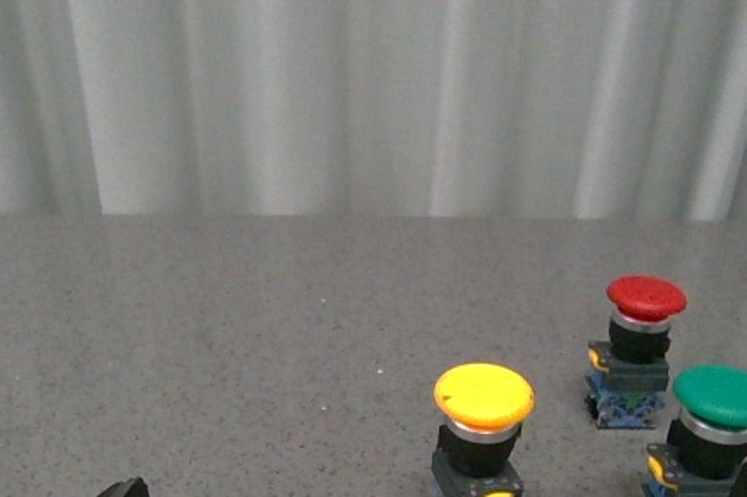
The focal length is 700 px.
What distance is the yellow button near (487, 398) from the camera at? Use a full sentence.
The camera is separated from the yellow button near (487, 398) by 10.5 inches.

Depth reading at the green-capped button near (726, 398)? Use a full sentence.
The distance between the lens and the green-capped button near (726, 398) is 10.5 inches.

The yellow button near (487, 398): how wide? Use a full sentence.
Measured across, the yellow button near (487, 398) comes to 1.5 inches.

Determine the distance from the yellow button near (487, 398) to the green-capped button near (726, 398). Use a full sentence.
Between the yellow button near (487, 398) and the green-capped button near (726, 398), the distance is 3.6 inches.

